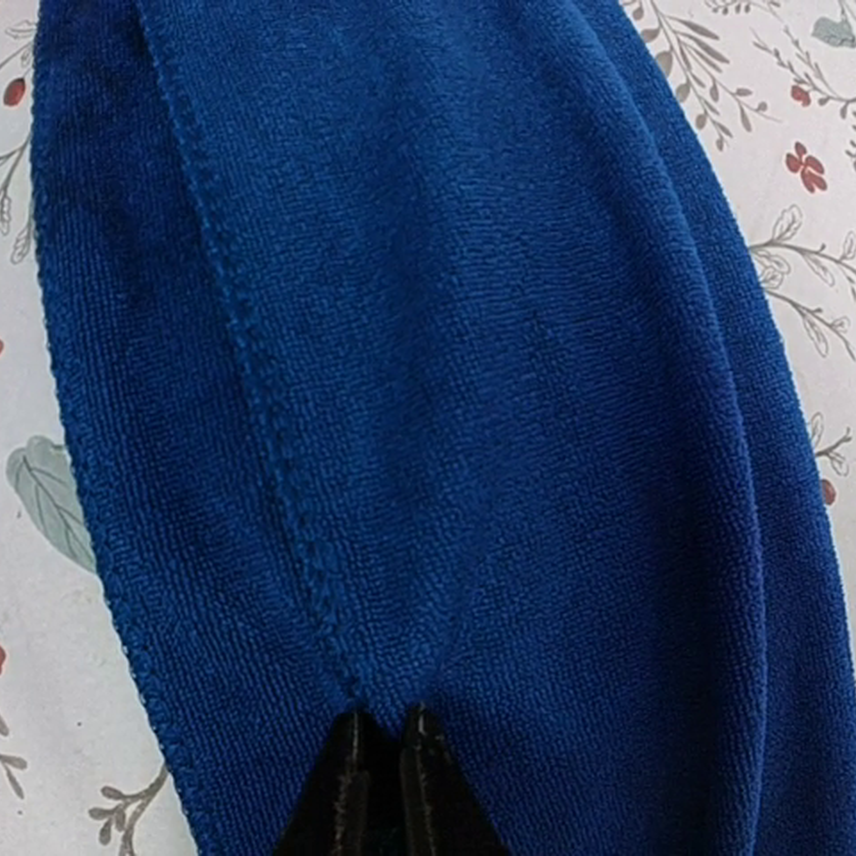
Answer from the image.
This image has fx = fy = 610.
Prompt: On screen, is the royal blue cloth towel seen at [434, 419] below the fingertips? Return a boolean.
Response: False.

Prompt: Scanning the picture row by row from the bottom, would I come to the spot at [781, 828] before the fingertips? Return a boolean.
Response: True.

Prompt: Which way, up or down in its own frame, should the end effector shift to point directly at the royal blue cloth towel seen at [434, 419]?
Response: Move up.

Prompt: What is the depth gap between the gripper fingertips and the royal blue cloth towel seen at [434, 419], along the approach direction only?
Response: About 1.3 inches along the axis.

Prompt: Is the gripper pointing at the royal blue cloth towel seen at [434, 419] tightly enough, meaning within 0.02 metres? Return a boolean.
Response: False

